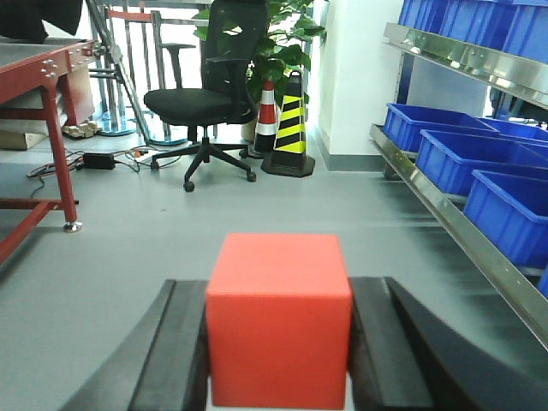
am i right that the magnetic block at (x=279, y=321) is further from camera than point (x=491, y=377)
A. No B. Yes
B.
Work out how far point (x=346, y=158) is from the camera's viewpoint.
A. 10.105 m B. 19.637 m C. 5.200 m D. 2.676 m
D.
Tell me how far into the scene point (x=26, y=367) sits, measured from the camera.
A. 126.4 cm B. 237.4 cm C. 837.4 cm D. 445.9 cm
A.
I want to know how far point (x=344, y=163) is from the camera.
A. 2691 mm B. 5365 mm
A.
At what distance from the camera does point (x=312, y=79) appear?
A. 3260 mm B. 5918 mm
A.
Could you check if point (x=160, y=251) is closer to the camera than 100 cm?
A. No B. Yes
A.
